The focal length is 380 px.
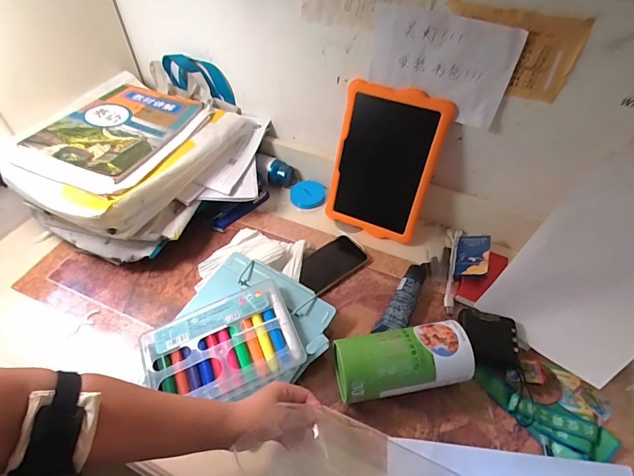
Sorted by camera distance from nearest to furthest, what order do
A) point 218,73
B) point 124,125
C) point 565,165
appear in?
point 565,165, point 124,125, point 218,73

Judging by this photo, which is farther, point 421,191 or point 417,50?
point 421,191

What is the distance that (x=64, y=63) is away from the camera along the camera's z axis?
2.330 ft

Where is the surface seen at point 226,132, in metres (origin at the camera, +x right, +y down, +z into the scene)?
(-0.171, -0.201, 0.718)

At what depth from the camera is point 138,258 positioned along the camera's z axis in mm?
641

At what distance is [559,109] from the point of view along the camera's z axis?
545 mm

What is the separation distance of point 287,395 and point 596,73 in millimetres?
572

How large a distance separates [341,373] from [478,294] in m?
0.288

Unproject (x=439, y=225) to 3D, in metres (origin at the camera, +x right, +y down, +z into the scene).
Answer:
(0.248, -0.024, 0.762)

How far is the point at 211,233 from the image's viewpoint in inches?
29.41

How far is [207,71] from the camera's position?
0.760 meters

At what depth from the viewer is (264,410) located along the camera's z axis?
0.425 meters

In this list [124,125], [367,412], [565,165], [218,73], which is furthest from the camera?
[218,73]

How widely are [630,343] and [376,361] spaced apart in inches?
13.44

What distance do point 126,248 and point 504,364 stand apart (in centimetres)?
62.9

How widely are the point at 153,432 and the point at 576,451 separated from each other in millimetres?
519

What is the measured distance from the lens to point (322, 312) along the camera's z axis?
58.9 cm

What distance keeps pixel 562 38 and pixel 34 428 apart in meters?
0.710

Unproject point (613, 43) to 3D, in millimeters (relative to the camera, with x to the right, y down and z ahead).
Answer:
(365, -239, 465)

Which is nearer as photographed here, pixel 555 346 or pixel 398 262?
pixel 555 346

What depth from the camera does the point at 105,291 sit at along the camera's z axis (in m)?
0.654

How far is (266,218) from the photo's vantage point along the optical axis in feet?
2.554
